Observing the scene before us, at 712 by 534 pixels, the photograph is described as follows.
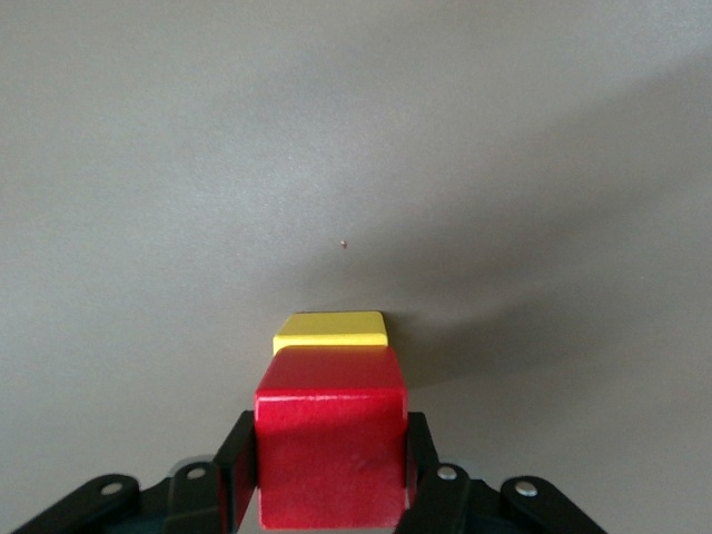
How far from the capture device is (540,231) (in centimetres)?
22.8

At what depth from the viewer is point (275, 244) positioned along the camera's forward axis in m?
0.229

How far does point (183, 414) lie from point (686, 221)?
0.963ft

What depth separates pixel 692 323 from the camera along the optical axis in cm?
23.4

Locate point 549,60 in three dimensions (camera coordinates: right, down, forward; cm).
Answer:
(9.7, -10.8, 21.8)

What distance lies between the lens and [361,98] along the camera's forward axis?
220 mm

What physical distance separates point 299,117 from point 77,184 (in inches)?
4.83

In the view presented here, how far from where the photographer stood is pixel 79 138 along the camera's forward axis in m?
0.222

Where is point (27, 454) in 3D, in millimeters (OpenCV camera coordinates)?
(-189, 104, 243)

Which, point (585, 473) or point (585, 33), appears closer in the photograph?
point (585, 33)

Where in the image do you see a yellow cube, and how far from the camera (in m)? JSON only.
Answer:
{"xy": [330, 329], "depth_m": 0.201}

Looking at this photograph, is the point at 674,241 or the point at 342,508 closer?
the point at 342,508

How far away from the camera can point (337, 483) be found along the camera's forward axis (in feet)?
0.465

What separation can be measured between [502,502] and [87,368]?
0.748 feet

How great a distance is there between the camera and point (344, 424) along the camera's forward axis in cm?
14.0

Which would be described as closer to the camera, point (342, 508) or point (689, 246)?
point (342, 508)

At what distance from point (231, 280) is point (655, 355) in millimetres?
236

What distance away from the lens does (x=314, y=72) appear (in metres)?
0.219
